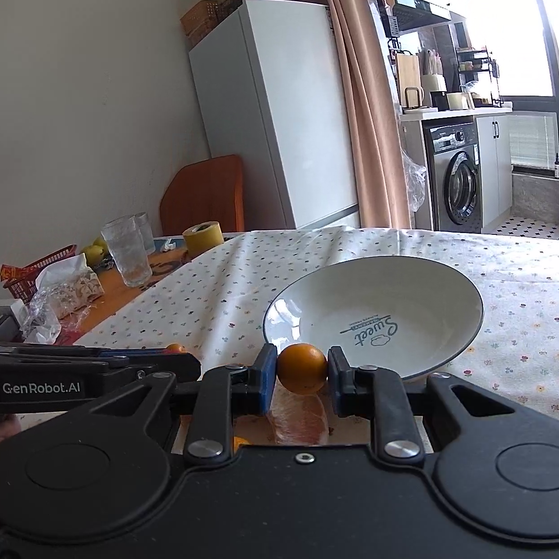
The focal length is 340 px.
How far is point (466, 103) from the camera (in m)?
1.707
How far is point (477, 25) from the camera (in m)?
1.963
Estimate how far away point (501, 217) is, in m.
2.254
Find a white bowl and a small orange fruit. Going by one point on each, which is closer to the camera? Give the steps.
White bowl: pixel (402, 314), depth ≈ 33.4 cm
Small orange fruit: pixel (300, 363), depth ≈ 12.4 cm
Compare the depths: 12.4 < 33.4
Closer to the camera: small orange fruit
